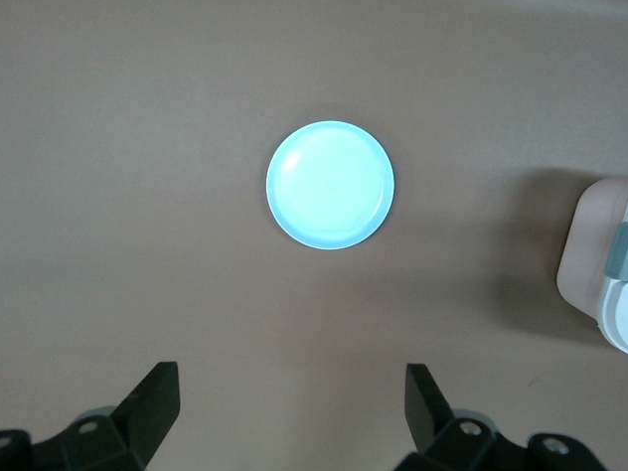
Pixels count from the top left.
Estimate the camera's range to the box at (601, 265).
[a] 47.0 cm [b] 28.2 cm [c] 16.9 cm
[a]
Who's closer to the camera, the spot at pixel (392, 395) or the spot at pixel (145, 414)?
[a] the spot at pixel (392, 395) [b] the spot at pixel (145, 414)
[b]
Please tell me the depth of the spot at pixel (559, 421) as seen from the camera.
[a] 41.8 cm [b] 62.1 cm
[b]
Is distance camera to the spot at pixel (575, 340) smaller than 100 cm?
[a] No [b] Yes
[b]
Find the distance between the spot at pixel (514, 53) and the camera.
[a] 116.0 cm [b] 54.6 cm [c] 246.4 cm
[b]
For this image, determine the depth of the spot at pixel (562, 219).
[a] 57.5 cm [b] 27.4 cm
[a]
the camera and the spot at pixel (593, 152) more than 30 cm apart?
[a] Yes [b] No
[a]
